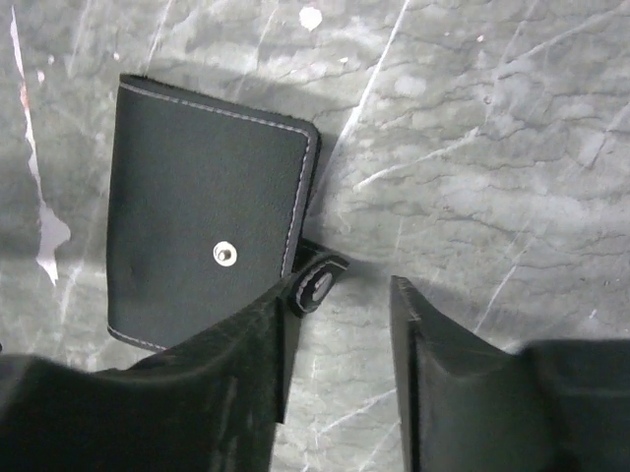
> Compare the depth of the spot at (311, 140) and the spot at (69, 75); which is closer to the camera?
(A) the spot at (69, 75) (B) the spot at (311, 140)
B
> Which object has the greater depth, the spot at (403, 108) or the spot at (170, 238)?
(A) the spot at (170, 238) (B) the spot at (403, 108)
A
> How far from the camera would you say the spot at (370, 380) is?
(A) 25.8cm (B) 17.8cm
B
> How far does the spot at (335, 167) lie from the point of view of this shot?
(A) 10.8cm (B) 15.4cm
B
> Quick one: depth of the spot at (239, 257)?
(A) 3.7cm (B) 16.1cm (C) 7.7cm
B
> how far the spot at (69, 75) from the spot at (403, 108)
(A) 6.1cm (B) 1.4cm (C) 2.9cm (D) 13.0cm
D
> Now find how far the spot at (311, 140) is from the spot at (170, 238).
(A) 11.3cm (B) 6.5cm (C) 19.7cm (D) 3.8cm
B
